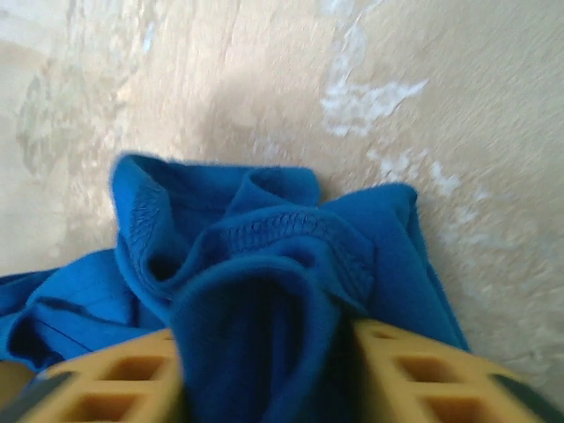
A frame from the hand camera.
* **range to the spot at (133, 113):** 18.0 centimetres
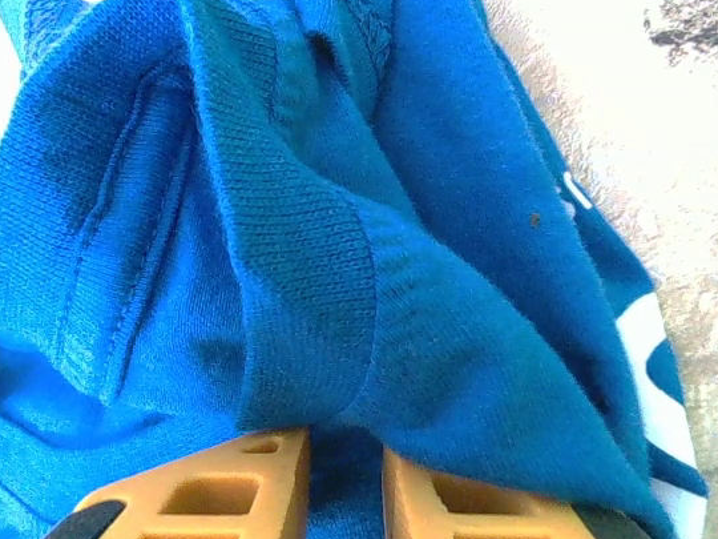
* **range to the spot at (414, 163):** 8.8 centimetres
